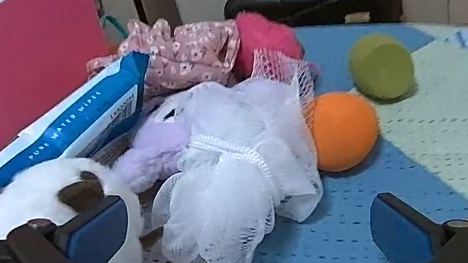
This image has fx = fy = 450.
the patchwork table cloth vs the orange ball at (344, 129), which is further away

the patchwork table cloth

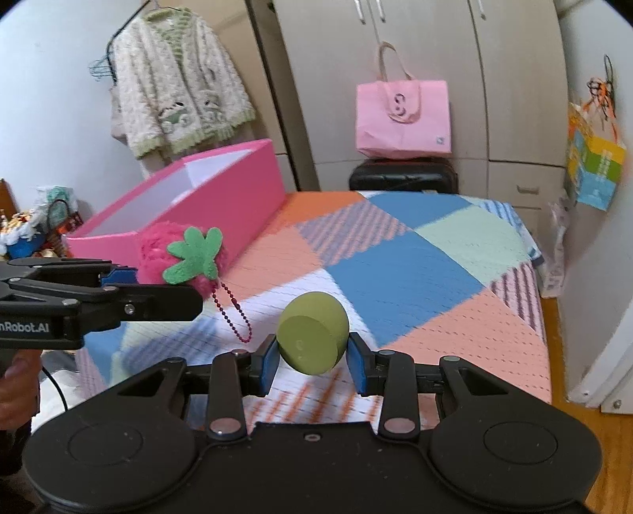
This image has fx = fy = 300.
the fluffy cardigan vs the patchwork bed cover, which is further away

the fluffy cardigan

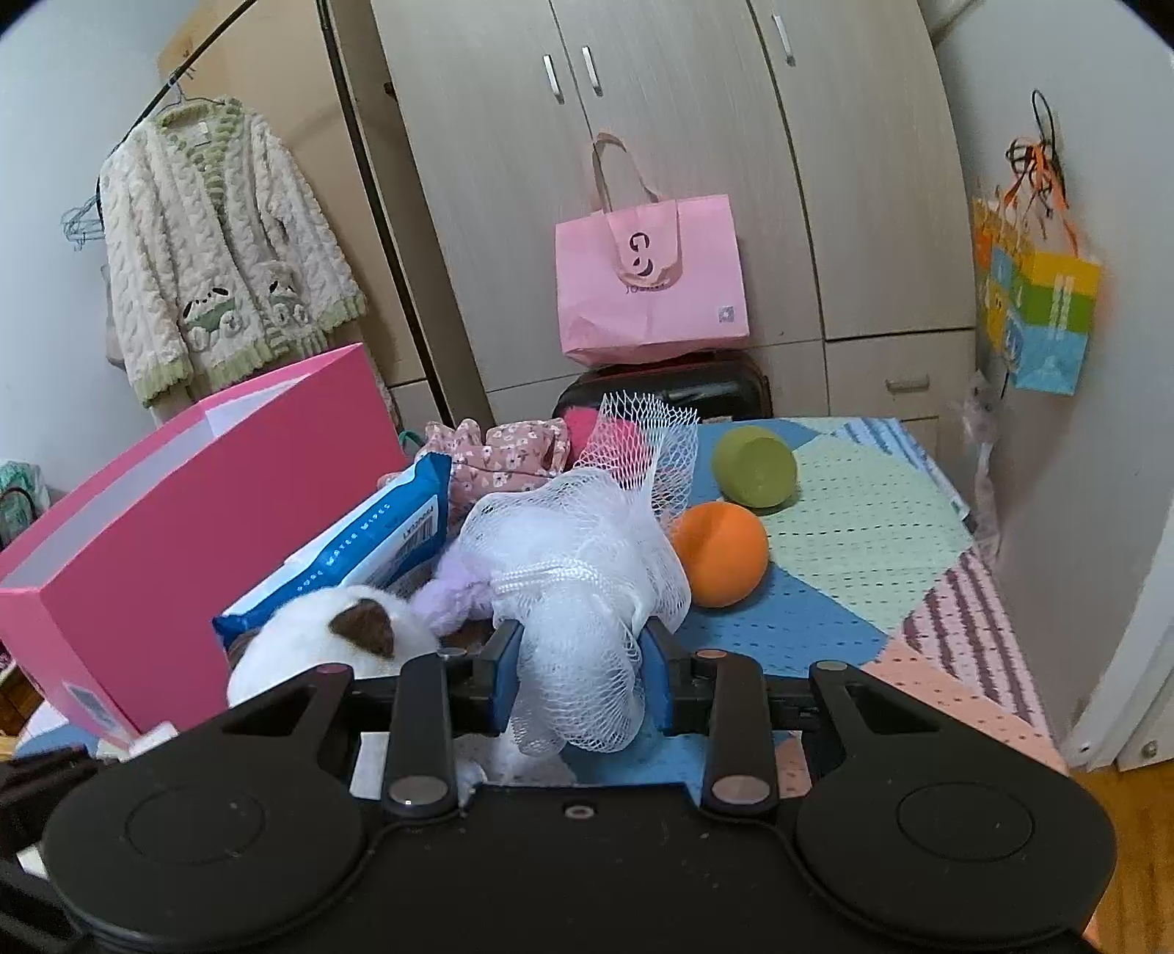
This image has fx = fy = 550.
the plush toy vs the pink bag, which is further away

the pink bag

